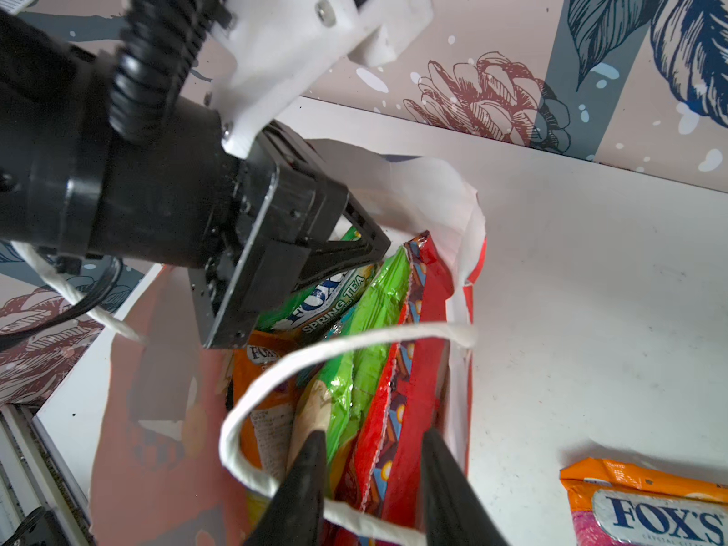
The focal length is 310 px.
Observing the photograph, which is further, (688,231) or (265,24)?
(688,231)

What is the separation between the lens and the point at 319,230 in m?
0.103

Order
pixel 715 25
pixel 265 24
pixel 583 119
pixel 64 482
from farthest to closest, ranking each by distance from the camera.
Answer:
pixel 64 482, pixel 583 119, pixel 715 25, pixel 265 24

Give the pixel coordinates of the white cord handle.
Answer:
[432,330]

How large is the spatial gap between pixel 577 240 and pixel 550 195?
7.0cm

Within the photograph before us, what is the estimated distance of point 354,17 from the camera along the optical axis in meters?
0.097

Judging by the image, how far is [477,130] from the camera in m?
0.496

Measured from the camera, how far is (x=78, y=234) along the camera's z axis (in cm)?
8.7

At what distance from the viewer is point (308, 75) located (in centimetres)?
10.0

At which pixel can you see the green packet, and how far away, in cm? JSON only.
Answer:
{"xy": [376, 303], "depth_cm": 17.5}

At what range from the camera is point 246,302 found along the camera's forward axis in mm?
102

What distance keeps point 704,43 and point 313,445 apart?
46.5 cm

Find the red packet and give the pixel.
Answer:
(409, 368)

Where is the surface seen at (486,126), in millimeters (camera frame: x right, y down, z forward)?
(196, -219, 481)

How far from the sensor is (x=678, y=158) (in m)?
0.362

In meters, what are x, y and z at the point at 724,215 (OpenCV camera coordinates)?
(0.415, -0.062, 0.338)

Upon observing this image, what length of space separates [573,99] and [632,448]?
0.378 m

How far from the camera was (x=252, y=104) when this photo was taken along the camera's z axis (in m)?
0.099

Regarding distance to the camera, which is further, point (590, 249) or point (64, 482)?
point (64, 482)

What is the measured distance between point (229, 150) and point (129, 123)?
26 millimetres
